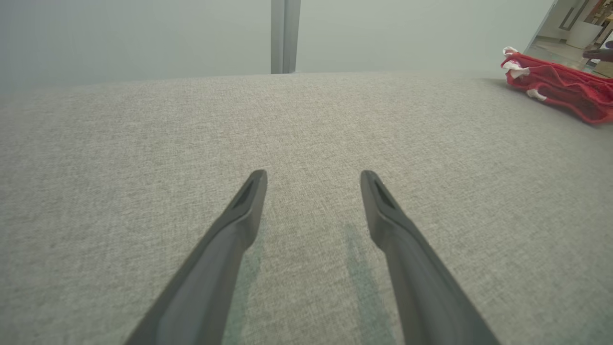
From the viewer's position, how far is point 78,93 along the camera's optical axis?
175 millimetres

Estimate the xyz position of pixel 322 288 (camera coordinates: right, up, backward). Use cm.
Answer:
(0.7, -5.5, -10.4)

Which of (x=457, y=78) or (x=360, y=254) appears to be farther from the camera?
(x=457, y=78)

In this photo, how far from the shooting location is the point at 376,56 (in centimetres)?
66.1

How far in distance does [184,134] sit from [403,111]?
0.20 meters

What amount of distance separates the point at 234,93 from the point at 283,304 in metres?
0.19

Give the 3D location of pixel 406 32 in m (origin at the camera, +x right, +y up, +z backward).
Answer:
(0.286, 0.377, -0.656)

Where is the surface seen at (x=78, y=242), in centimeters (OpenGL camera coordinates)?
(-9.6, -3.3, -9.5)

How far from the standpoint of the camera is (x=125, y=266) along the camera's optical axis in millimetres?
92

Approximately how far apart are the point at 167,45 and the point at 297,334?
52.3 cm

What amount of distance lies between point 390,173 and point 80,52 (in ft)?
1.78

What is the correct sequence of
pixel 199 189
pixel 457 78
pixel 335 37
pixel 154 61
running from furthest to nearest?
pixel 335 37 → pixel 154 61 → pixel 457 78 → pixel 199 189

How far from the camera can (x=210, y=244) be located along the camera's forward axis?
0.07m

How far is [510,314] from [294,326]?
10.2 cm

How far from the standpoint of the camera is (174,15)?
1.356 ft

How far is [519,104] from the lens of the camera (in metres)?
0.30

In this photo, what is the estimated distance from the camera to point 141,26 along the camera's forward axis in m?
0.40

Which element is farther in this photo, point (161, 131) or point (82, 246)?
point (161, 131)

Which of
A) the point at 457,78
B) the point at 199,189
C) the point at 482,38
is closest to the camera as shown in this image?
the point at 199,189

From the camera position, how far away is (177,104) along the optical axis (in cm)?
19.2

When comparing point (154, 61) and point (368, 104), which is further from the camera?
point (154, 61)

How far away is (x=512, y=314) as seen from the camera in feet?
0.34

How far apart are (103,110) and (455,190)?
0.845ft
